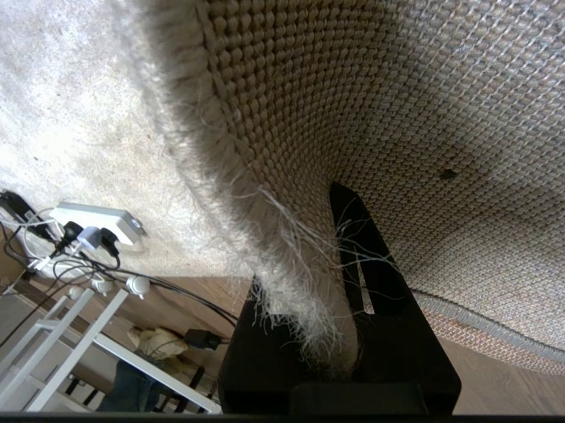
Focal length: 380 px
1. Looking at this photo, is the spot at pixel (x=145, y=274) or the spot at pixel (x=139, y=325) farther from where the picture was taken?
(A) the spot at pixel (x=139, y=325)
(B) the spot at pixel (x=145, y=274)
A
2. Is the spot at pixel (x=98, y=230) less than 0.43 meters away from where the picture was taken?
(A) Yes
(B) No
B
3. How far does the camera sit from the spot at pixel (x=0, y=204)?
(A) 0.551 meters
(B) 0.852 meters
B
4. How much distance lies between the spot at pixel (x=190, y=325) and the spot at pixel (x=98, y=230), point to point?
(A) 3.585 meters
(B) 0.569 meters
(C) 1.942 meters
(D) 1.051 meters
B
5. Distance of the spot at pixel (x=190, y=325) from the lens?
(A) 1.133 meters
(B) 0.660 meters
A
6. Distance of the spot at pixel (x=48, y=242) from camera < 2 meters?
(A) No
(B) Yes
B
